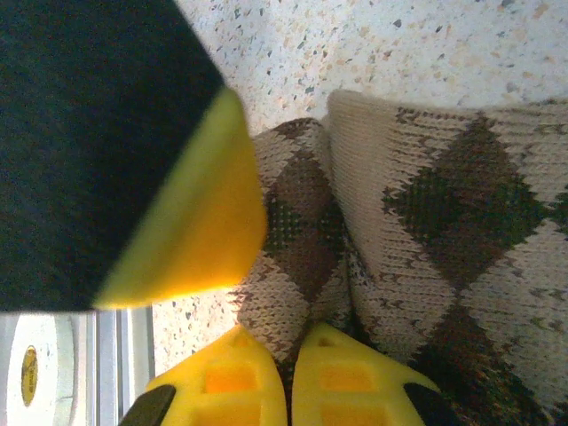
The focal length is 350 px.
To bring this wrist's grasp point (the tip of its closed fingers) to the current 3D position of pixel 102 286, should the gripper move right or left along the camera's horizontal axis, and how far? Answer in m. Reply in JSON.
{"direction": "left", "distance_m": 0.023}

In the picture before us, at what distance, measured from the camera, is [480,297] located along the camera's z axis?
0.074m

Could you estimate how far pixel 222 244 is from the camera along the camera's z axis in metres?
0.058

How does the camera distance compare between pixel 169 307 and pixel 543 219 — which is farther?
pixel 169 307

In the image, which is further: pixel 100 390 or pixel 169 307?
pixel 100 390

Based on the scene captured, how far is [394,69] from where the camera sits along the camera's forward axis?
10.4cm

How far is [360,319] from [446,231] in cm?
3.1

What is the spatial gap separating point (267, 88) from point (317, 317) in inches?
3.75

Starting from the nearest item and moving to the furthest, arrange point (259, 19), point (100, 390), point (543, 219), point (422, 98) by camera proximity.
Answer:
point (543, 219) < point (422, 98) < point (259, 19) < point (100, 390)

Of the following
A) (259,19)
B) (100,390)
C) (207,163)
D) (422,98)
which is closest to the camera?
(207,163)

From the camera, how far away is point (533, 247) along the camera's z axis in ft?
0.228

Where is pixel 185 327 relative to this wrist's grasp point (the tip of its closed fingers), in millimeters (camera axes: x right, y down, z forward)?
(-46, 15, 64)

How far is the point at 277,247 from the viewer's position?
0.263 feet

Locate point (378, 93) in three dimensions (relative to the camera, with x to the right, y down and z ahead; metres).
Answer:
(0.029, -0.038, 0.107)

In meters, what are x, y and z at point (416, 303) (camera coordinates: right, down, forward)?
(0.031, 0.020, 0.081)

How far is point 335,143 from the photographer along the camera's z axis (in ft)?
0.290

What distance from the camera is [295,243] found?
82 mm

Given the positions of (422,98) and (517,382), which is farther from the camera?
(422,98)

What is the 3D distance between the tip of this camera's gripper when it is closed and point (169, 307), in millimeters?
94

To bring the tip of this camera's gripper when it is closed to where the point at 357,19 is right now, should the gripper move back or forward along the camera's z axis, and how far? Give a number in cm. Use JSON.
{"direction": "forward", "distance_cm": 2.2}

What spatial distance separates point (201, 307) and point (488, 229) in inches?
4.61

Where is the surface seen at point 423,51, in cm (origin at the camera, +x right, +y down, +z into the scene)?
(4.0, -4.7, 9.9)

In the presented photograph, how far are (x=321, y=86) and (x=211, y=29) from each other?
0.285 ft

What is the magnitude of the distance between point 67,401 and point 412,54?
0.269m

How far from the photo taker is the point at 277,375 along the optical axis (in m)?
0.066

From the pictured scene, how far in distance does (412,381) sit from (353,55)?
98 millimetres

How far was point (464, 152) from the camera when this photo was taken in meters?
0.073
